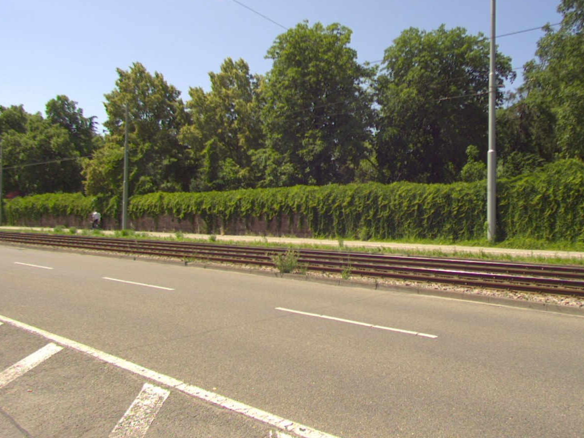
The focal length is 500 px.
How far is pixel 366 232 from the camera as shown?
83.5ft

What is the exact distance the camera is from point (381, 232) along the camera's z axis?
978 inches

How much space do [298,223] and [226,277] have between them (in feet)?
54.0

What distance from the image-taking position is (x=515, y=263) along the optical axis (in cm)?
1506

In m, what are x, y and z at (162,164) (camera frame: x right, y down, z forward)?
(-11.24, -4.62, 44.55)

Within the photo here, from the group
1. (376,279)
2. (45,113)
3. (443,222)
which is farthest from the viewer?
(45,113)

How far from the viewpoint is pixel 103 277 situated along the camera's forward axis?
1261 centimetres

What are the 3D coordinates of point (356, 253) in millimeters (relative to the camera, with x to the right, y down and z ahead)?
(2548, 1305, 19419)

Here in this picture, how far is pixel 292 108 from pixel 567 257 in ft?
68.5

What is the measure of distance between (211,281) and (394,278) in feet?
14.3

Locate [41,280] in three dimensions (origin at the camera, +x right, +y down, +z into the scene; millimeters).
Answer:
(-5740, 1379, 11996)

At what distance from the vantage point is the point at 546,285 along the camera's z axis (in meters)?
10.9

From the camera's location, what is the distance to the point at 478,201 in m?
21.2

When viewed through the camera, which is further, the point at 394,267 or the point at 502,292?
the point at 394,267

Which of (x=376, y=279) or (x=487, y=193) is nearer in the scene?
(x=376, y=279)

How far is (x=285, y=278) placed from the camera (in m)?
12.2

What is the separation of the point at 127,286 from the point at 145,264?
5679mm

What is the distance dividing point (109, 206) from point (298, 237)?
22.5m

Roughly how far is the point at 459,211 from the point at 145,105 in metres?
33.3

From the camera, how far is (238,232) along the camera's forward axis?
33250 mm

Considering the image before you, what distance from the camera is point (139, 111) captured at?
1845 inches

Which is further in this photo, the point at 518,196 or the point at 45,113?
the point at 45,113

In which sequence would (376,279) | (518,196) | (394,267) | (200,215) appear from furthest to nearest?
(200,215)
(518,196)
(394,267)
(376,279)
